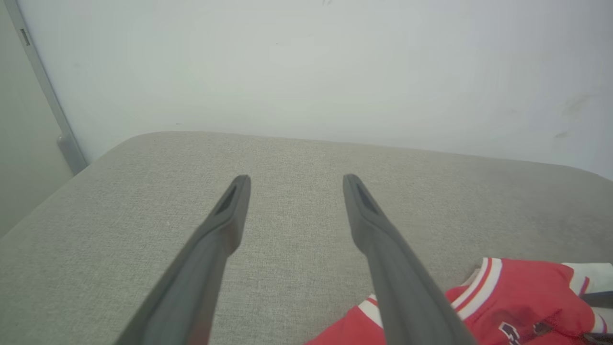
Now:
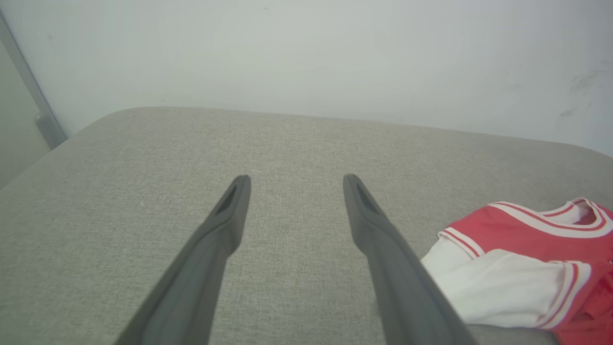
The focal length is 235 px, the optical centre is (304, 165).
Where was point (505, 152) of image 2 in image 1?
[499, 175]
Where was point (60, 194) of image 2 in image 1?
[93, 214]
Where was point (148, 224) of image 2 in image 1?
[174, 241]
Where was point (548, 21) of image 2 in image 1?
[537, 51]
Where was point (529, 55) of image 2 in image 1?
[521, 82]
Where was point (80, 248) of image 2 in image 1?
[114, 263]
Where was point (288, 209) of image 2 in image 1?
[298, 229]
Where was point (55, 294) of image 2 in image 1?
[95, 304]
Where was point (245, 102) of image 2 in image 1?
[254, 125]
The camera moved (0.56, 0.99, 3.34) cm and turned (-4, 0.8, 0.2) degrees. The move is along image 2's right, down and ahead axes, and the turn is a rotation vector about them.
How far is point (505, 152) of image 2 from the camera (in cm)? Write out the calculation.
Match in image 1: (499, 175)
Lens distortion: too large to triangulate
Depth by eye ≈ 40.1 cm
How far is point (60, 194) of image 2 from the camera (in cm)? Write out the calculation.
Match in image 1: (93, 214)
Lens distortion: too large to triangulate
Depth by eye ≈ 24.9 cm
